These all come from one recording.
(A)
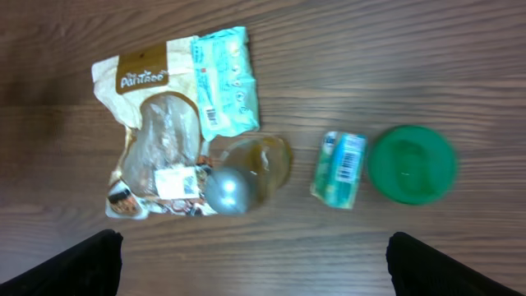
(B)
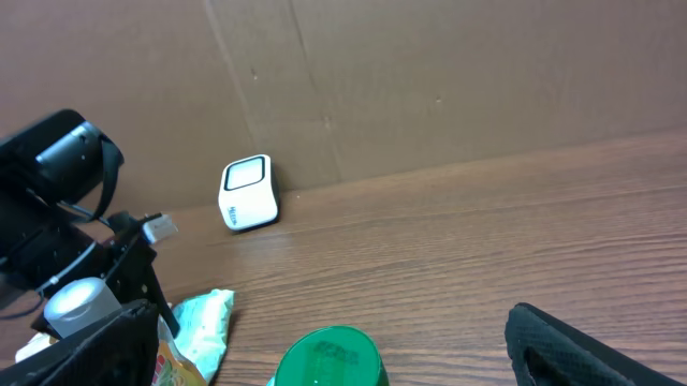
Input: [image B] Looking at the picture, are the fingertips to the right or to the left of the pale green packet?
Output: Right
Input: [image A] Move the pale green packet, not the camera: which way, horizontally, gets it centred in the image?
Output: Left
